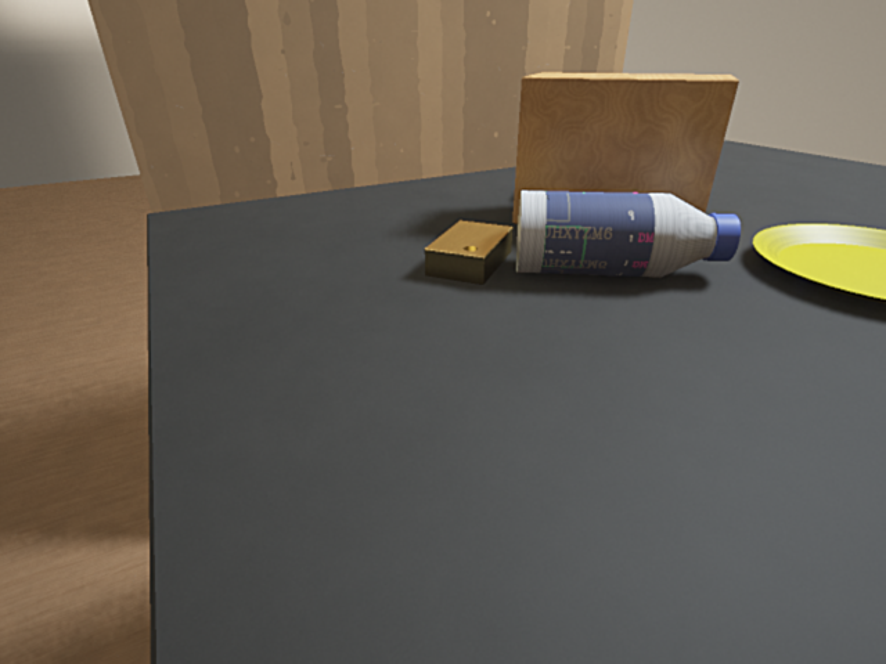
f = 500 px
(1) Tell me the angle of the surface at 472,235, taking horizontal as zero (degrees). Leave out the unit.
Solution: 0
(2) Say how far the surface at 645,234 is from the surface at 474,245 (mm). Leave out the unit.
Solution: 107
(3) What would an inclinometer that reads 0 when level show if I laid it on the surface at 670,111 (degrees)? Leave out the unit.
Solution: 90
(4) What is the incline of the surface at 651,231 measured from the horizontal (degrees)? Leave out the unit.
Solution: 66
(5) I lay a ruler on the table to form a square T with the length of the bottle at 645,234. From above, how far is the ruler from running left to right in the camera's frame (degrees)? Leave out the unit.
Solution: 83
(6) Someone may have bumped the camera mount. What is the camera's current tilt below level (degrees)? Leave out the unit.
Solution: 30
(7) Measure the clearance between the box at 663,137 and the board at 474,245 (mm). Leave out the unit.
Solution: 67
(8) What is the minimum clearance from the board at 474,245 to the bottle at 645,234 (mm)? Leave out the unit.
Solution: 6
